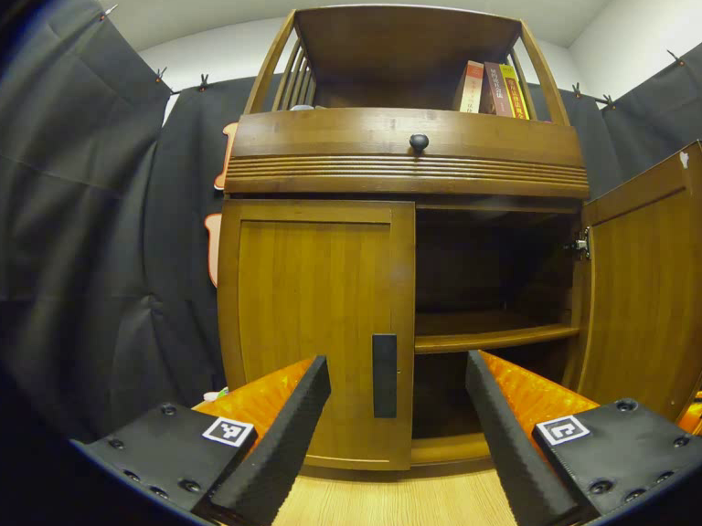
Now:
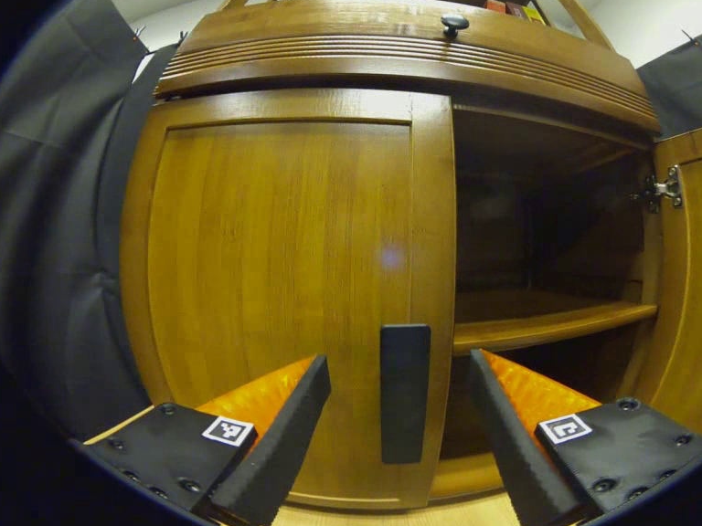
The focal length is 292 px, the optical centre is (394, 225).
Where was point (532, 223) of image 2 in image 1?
[508, 257]
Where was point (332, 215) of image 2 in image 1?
[348, 278]
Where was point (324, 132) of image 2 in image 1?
[340, 229]
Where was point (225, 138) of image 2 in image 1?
[282, 231]
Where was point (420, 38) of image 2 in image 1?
[396, 155]
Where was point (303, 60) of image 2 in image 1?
[321, 179]
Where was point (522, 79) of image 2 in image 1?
[466, 182]
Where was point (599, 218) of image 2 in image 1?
[548, 259]
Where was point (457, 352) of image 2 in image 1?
[419, 353]
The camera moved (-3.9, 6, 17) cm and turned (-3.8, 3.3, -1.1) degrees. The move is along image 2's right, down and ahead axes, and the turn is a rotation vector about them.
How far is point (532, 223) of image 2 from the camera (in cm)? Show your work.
Same point in image 1: (508, 257)
Lens distortion: too large to triangulate
Depth by eye ~ 58.5 cm
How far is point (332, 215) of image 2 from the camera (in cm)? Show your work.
Same point in image 1: (348, 278)
Lens distortion: too large to triangulate
Depth by eye ~ 19.8 cm
